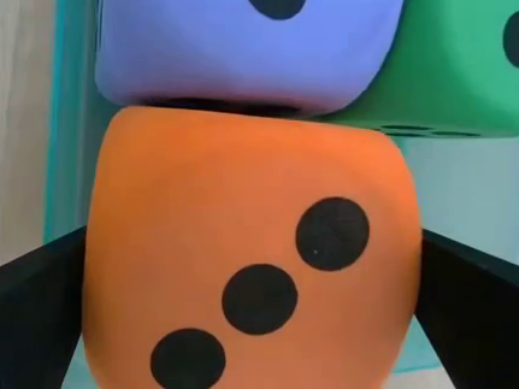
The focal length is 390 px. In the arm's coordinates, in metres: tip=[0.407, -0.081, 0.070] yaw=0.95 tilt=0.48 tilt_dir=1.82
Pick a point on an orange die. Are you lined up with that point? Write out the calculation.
Orange die: pixel (253, 254)
Spot straight below the gripper: (246, 242)
Gap right in the picture ≈ -0.009 m
Gap up in the picture ≈ 0.001 m
Picture right, in the arm's axes = (cos(yaw), sin(yaw)) = (cos(0.95), sin(0.95)) = (0.582, 0.813)
Picture up, in the arm's axes = (-sin(yaw), cos(yaw)) = (-0.813, 0.582)
Move = gap right · picture right + gap up · picture up = -0.009 · (0.582, 0.813) + 0.001 · (-0.813, 0.582) = (-0.006, -0.007) m
Goal = tip + move = (0.407, -0.081) + (-0.006, -0.007) = (0.401, -0.088) m
Distance to move = √((-0.006)² + (-0.007)²) = 0.009 m
Lined up (within 0.02 m)? 0.009 < 0.02, so yes
